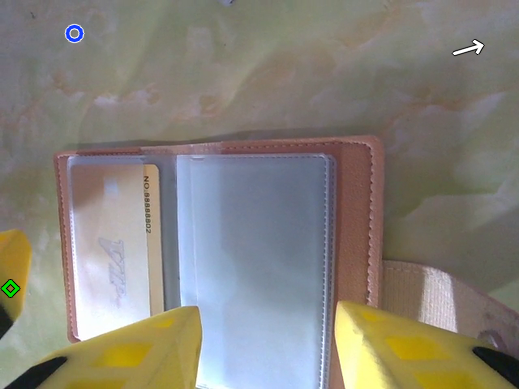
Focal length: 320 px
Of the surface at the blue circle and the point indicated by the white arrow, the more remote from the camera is the surface at the blue circle.
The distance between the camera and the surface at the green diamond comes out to 136mm.
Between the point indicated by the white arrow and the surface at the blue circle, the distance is 178mm.
